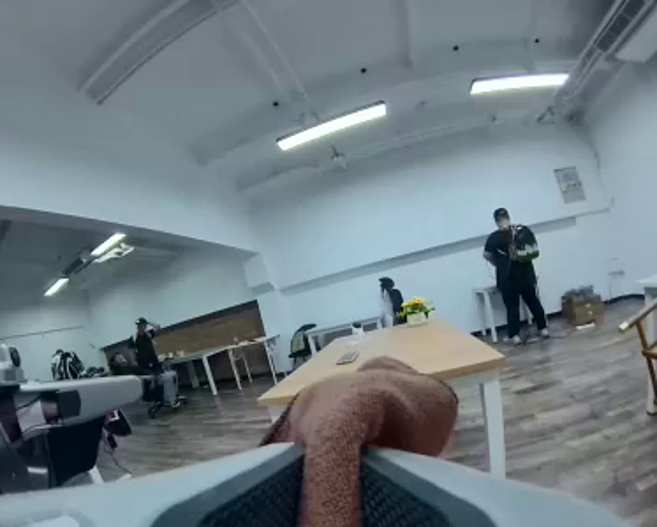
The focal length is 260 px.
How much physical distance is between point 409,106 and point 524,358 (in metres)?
3.332

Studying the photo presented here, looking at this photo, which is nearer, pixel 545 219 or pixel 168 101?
pixel 168 101

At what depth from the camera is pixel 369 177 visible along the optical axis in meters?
4.032

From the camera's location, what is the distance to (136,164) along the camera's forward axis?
2.295 m

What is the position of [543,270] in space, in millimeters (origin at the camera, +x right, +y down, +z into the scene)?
(3169, -14, 3318)

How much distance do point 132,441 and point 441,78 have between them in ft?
18.130

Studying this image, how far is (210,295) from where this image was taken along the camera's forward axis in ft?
15.248

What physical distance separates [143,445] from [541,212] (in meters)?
6.044

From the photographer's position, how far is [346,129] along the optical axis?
358.0 cm

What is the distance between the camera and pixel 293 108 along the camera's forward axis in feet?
9.784

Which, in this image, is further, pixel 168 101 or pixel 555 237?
pixel 555 237

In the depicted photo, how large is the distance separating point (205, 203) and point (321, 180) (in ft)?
5.965

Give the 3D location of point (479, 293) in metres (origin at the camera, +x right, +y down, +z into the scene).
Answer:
(2.233, 0.382, 3.587)

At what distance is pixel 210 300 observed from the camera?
4.645 metres

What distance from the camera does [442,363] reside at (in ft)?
2.448

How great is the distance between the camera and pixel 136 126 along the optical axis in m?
2.374

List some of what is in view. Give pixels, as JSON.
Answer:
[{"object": "table", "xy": [406, 355]}, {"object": "rolled wad", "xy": [354, 422]}]

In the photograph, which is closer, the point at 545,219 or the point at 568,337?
the point at 568,337
